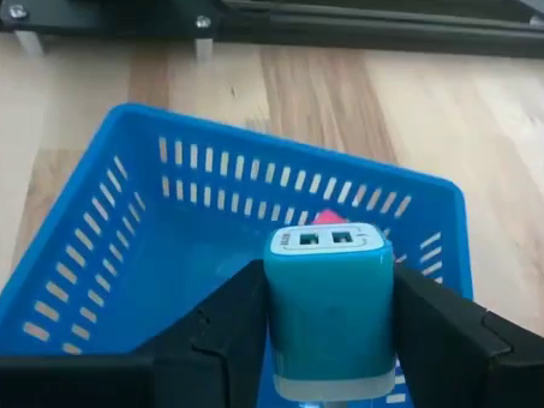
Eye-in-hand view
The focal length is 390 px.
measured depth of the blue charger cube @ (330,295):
9.0 cm
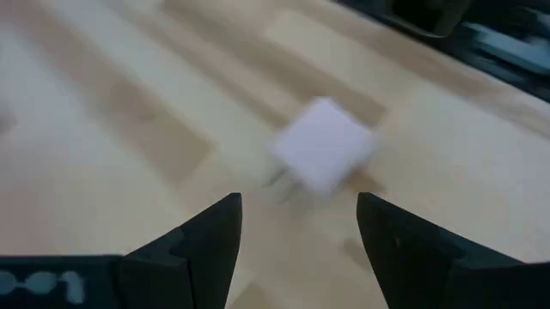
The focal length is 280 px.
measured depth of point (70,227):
18.4 cm
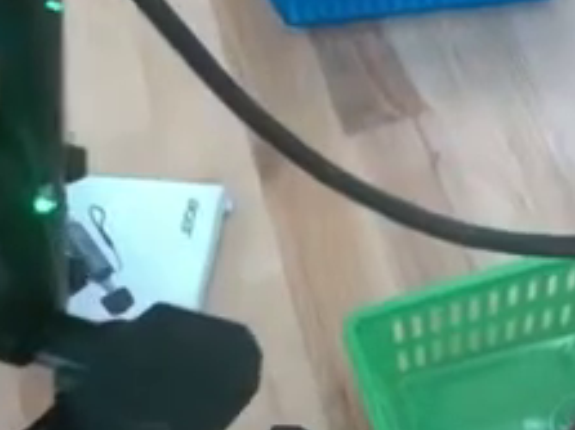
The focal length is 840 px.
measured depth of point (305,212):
39.4 cm
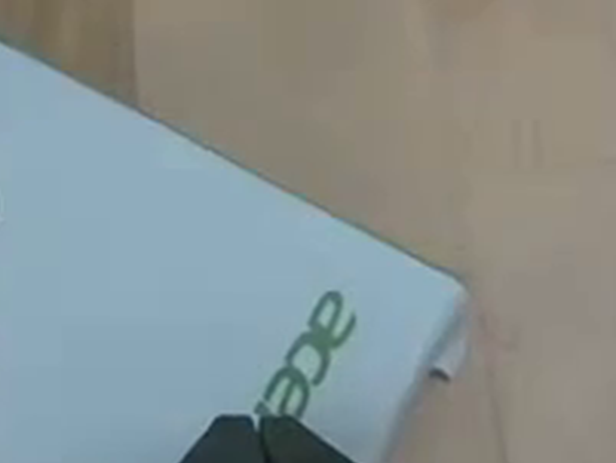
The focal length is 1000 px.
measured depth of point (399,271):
11.0 cm
